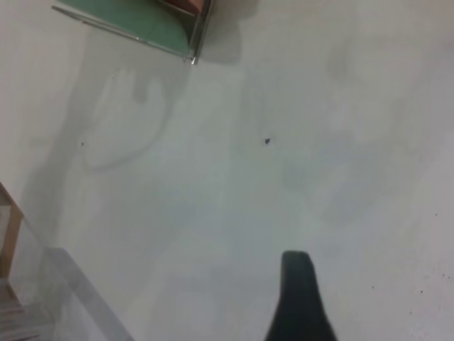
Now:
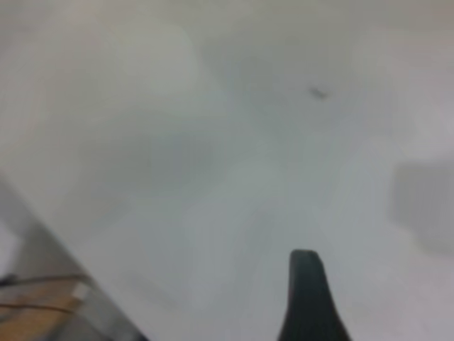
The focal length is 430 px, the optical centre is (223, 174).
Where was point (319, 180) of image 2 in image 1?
[276, 208]
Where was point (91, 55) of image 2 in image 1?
[122, 151]
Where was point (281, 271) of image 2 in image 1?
[260, 298]
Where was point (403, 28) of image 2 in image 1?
[312, 76]
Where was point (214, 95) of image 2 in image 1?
[200, 159]
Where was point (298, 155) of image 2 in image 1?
[259, 192]
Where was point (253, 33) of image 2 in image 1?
[220, 106]
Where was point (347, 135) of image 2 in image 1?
[289, 166]
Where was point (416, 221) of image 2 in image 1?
[350, 226]
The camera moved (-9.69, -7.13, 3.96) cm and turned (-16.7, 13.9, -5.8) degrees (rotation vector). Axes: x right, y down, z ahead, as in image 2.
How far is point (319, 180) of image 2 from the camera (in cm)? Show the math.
Same point in image 1: (276, 208)
Lens distortion: small
Corrected for the turn = (276, 208) rotated by (16.7, -13.9, 5.8) degrees = (173, 81)
Shift in x = 173 - 319 = -146 px
Pixels from centre = 173 - 223 = -50 px
Depth = (focal length · move right - pixels from centre · move ahead) / shift = (430 · (-9.69) - (-50) · 3.96) / (-146) = (-4166.7 - (-198)) / (-146) = -3968.7 / (-146) = 27.2 cm
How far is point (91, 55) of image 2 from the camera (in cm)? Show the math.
Same point in image 1: (122, 151)
Lens distortion: small
Corrected for the turn = (122, 151) rotated by (16.7, -13.9, 5.8) degrees = (1, -8)
Shift in x = 1 - 91 = -90 px
Pixels from centre = 1 - 223 = -222 px
Depth = (focal length · move right - pixels from centre · move ahead) / shift = (430 · (-9.69) - (-222) · 3.96) / (-90) = (-4166.7 - (-879.12)) / (-90) = -3287.58 / (-90) = 36.5 cm
